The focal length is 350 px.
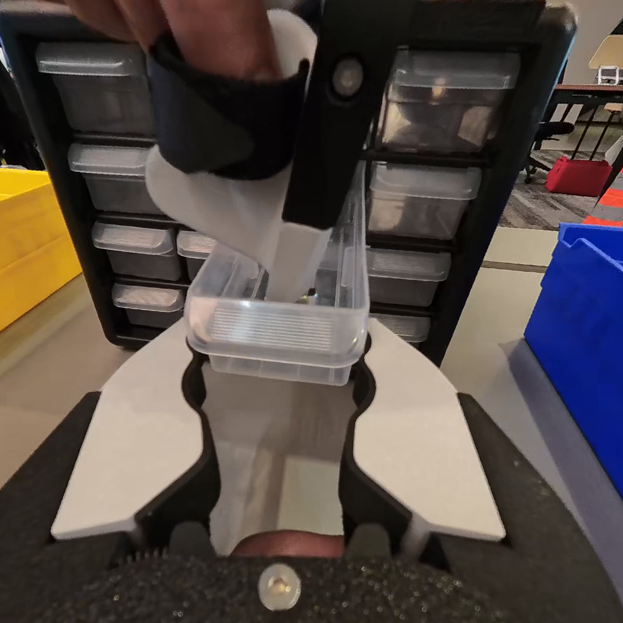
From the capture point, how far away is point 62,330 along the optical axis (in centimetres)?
29.7

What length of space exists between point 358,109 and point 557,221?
359.0cm

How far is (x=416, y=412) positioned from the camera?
8.4 cm

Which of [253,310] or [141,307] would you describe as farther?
[141,307]

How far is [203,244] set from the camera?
0.228 meters

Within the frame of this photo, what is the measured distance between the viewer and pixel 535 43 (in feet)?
0.536

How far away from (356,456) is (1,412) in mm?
268

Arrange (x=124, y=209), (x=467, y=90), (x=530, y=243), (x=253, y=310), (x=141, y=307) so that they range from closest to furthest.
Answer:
(x=253, y=310), (x=467, y=90), (x=124, y=209), (x=141, y=307), (x=530, y=243)

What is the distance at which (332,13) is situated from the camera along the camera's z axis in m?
0.070

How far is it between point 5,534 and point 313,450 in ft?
0.592

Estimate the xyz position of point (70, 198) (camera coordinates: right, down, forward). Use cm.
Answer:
(-15.3, -6.9, 21.4)

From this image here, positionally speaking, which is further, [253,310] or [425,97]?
[425,97]

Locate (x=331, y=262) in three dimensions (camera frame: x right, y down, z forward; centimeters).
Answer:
(0.8, -2.1, 16.5)

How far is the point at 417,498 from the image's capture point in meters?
0.064

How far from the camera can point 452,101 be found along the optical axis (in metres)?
0.185

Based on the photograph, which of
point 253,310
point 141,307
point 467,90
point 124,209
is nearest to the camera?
point 253,310

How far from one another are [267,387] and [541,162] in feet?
17.665

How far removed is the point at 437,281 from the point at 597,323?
11.1 cm

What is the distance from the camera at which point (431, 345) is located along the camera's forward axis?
0.806 ft

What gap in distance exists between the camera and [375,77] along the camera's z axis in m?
0.076

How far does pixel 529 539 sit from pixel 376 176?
179mm

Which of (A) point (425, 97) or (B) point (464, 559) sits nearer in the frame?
(B) point (464, 559)

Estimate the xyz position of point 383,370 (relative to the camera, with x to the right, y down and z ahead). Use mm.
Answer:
(20, 18, 99)
